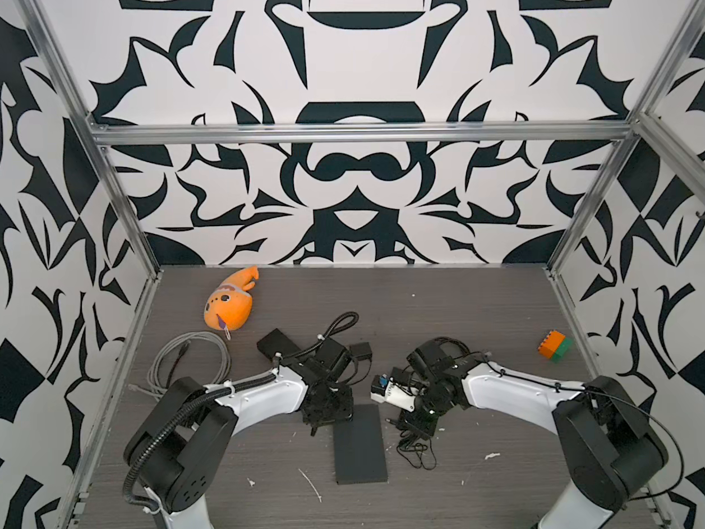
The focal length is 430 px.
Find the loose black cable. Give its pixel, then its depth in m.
(185, 344), 1.052 m
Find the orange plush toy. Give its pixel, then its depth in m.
(228, 309), 1.035 m
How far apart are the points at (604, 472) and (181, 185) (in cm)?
104.9
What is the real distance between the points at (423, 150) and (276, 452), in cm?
77.5
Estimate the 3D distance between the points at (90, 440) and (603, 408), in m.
1.00
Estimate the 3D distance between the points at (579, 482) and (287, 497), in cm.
52.9
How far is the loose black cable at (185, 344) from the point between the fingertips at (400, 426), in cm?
55.3
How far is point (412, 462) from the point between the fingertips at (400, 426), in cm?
8.0
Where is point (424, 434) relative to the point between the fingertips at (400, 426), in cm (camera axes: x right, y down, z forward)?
3.1, -1.2, -10.4
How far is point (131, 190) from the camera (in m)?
1.08
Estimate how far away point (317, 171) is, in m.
1.07
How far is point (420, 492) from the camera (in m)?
0.85
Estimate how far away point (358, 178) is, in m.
1.08
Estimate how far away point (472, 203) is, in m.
1.14
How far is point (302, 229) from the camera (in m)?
1.20
